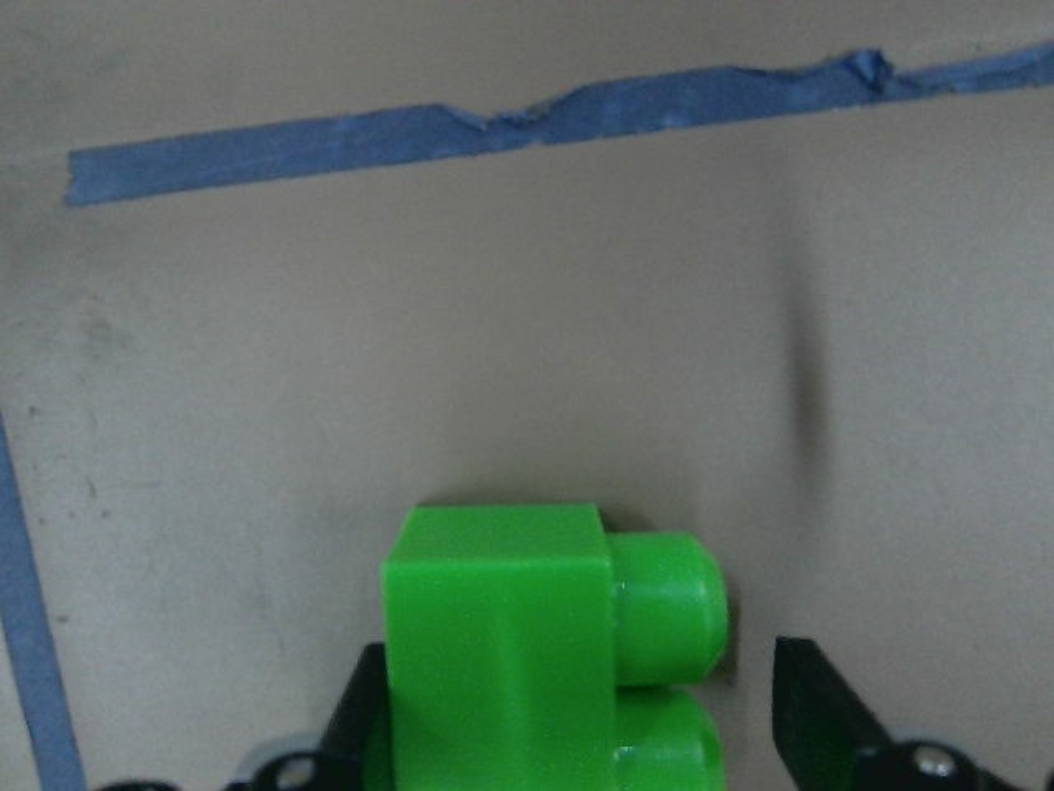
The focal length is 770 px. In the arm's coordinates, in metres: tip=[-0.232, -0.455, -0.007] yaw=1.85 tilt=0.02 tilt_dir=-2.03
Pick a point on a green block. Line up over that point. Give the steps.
Green block: at (524, 613)
Going straight down, the gripper lands at: (586, 671)
Offset right in the image ≈ -0.012 m
Offset up in the image ≈ 0.025 m
Image right, in the arm's axes = (cos(yaw), sin(yaw)) = (cos(1.85), sin(1.85)) = (-0.276, 0.961)
Image up, in the arm's axes = (-sin(yaw), cos(yaw)) = (-0.961, -0.276)
Move = offset right × image right + offset up × image up = -0.012 × (-0.276, 0.961) + 0.025 × (-0.961, -0.276) = (-0.021, -0.018) m
New position = tip + move = (-0.232, -0.455) + (-0.021, -0.018) = (-0.253, -0.473) m
Length of the move = √((-0.021)² + (-0.018)²) = 0.028 m
Lined up to begin with (within 0.02 m)? 0.028 ≥ 0.02, so no
